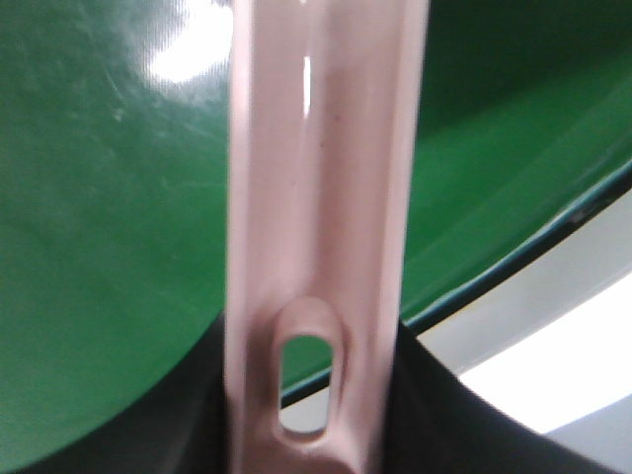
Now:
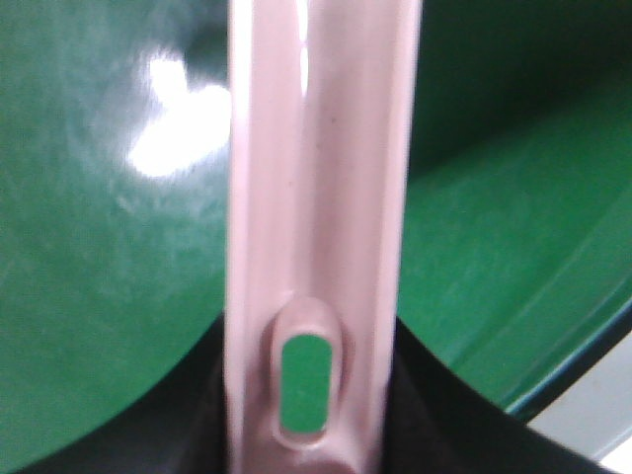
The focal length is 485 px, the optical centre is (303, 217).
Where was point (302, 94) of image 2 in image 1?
moved
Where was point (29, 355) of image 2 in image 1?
[21, 70]
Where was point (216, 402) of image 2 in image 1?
on the gripper
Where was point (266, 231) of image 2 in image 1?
moved
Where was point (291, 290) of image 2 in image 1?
moved
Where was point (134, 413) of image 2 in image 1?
on the gripper
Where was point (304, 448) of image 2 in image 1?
moved
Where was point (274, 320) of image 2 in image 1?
moved
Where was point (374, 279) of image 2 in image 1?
moved
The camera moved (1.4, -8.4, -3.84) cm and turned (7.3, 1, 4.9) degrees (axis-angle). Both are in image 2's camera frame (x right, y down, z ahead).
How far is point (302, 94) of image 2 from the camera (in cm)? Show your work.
Same point in image 1: it moved, so can't triangulate
Depth ≈ 10.8 cm
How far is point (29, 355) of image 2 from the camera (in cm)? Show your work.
Same point in image 1: (21, 70)
Lens distortion: small
Corrected for the turn = (21, 70) rotated by (-7.3, -1, -4.9) degrees = (9, 158)
Shift in y = 158 − 355 = -197 px
Pixels from centre = 158 − 217 = -59 px
Depth = (focal length × move down − pixels from centre × move ahead) / shift = (485 × (-8.4) − (-59) × (-3.84)) / (-197) = (-4074 − 226.56) / (-197) = -4300.56 / (-197) = 21.8 cm
